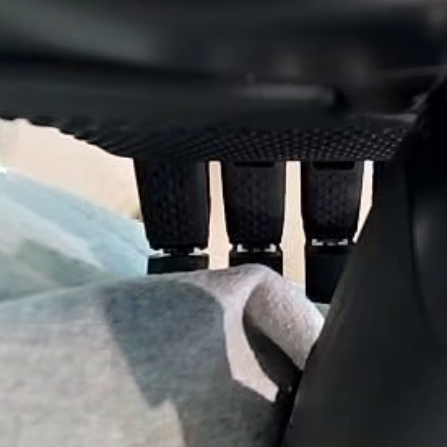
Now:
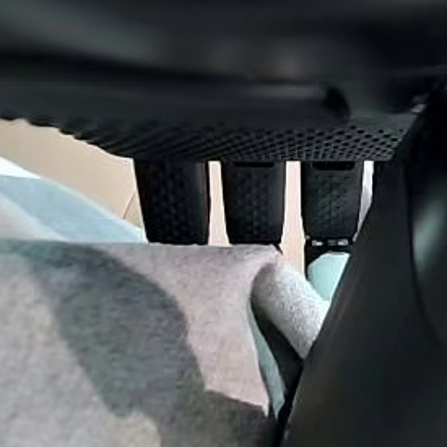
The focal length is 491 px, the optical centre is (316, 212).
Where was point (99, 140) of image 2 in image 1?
on the gripper
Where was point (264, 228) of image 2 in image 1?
on the gripper
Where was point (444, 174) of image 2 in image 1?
on the gripper
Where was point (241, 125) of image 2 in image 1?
on the gripper
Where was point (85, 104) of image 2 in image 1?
on the gripper
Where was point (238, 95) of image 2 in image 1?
on the gripper
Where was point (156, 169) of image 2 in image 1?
on the gripper
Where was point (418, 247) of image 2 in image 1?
on the gripper
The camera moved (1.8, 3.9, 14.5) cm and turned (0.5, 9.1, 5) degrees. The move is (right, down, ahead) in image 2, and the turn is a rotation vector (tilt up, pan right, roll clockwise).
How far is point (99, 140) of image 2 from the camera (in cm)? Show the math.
Same point in image 1: it moves with the camera, so can't triangulate
Depth by eye ≈ 8.0 cm
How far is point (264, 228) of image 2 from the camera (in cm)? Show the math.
Same point in image 1: it moves with the camera, so can't triangulate
Depth by eye ≈ 12.3 cm
